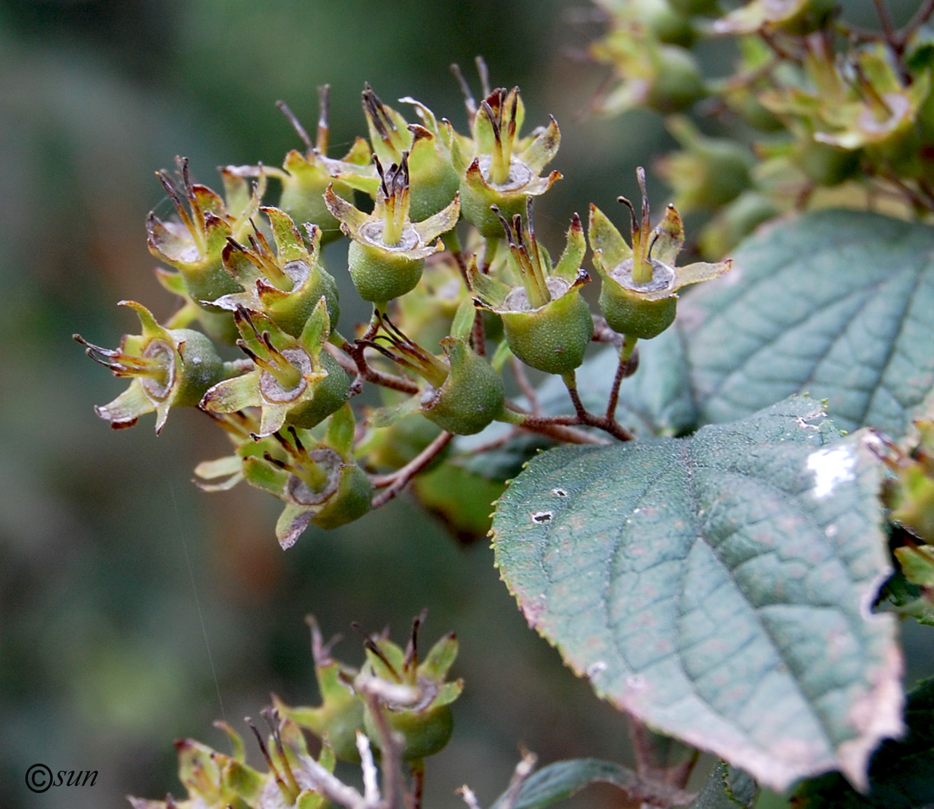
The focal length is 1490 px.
**Question:** Length of the cluster of capsules at [412, 285] (longest side)? Tell me briefly.
**Answer:** 0.038 metres.

**Question:** Ignore everything else; how wide is the green leaf at [720, 585]? Answer in a sentence.
**Answer:** I'd put it at 0.023 metres.

**Question:** Along the viewing direction, how far away is the cluster of capsules at [412, 285]? Tell me briefly.
**Answer:** About 0.093 metres from the camera.

